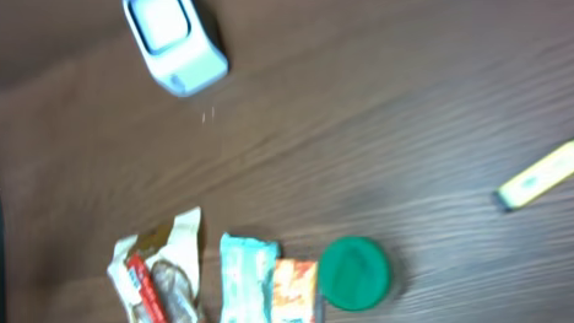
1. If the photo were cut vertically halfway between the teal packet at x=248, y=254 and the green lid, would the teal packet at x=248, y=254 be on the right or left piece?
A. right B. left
B
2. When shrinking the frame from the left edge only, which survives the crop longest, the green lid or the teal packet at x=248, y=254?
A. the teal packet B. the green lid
B
